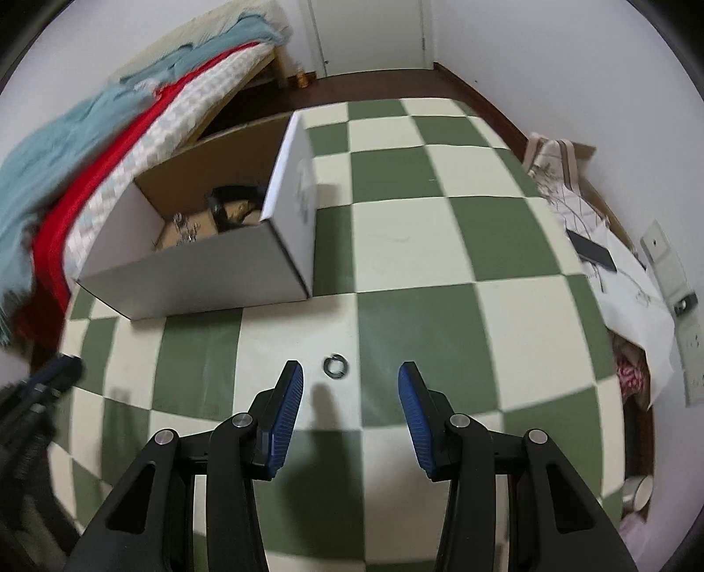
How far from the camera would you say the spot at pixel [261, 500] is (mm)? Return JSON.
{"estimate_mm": 115}
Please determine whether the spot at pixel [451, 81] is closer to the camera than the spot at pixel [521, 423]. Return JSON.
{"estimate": false}
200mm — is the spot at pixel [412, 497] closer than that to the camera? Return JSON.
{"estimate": true}
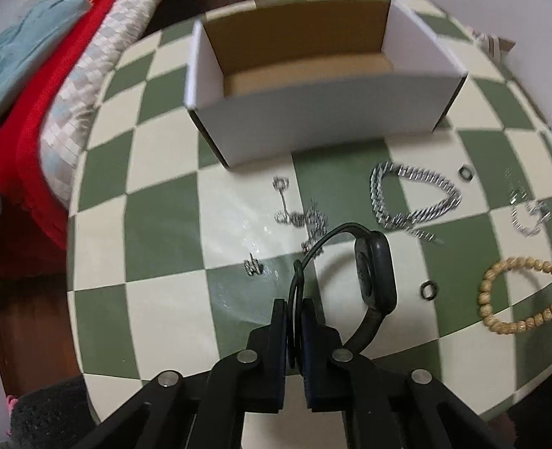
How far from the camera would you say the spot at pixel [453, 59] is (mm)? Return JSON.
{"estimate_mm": 116}
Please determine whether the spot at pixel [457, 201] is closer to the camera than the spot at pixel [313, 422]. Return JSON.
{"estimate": false}
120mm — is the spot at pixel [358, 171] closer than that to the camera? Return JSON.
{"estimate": false}
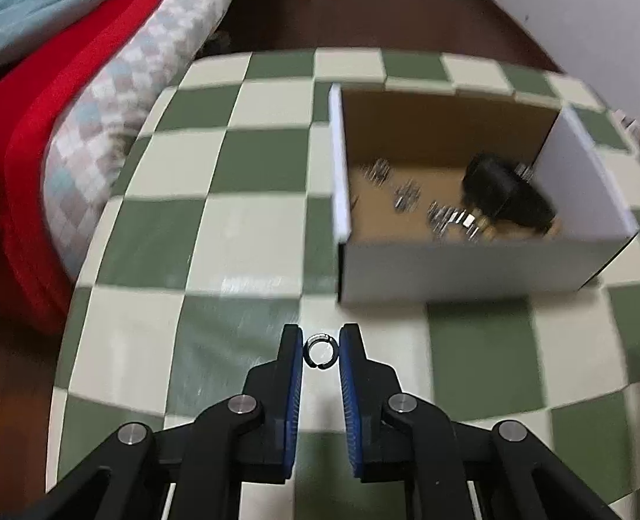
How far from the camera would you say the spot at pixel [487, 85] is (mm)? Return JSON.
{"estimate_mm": 336}
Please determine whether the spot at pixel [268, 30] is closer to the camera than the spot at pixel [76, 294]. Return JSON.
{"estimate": false}
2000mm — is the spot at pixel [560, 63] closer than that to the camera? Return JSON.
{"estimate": true}
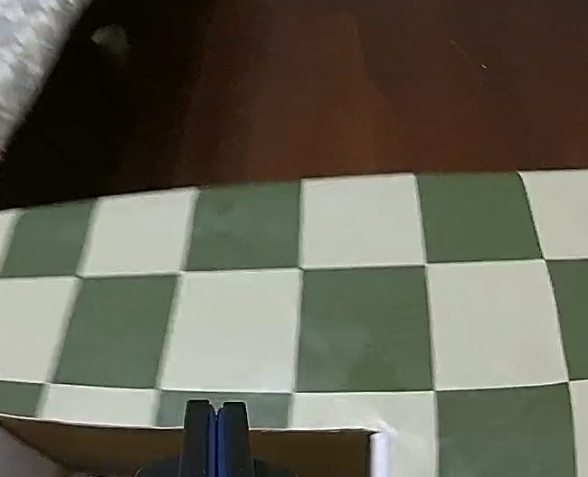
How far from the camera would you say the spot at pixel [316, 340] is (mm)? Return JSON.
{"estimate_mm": 308}
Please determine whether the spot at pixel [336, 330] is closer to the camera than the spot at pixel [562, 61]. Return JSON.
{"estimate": true}
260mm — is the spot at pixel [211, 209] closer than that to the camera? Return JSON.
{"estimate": false}
